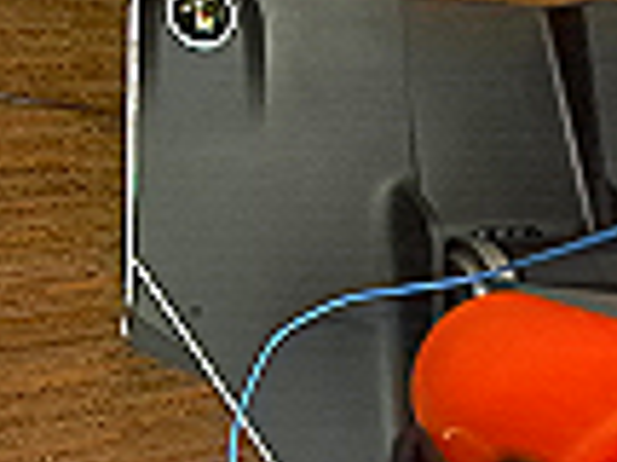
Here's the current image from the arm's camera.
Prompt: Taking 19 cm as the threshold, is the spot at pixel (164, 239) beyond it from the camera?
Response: yes

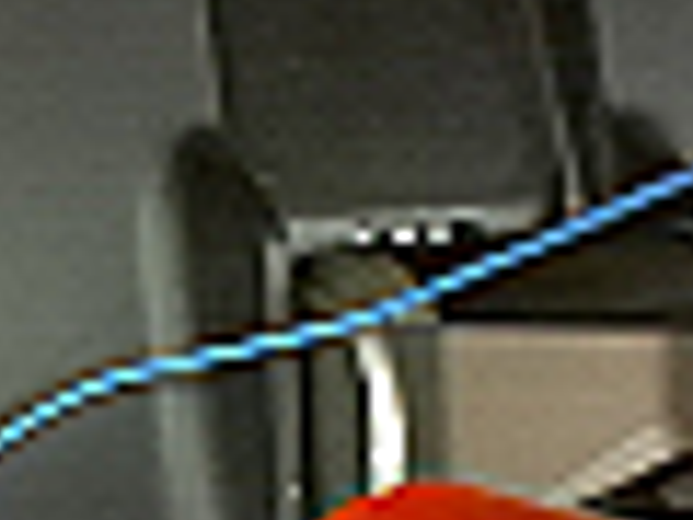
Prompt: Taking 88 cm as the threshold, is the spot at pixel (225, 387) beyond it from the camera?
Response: no

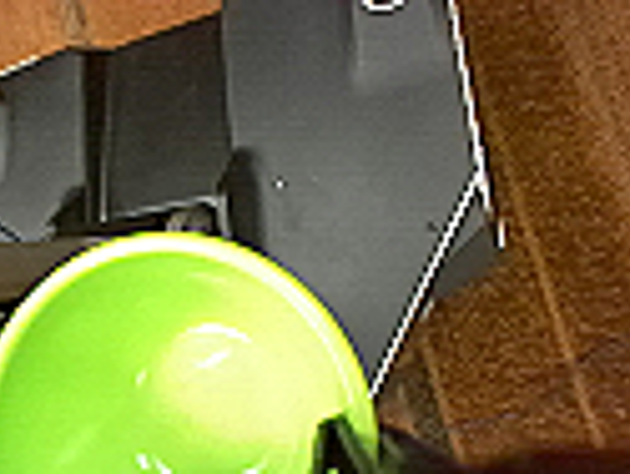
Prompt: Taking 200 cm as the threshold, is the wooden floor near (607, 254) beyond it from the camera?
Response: no

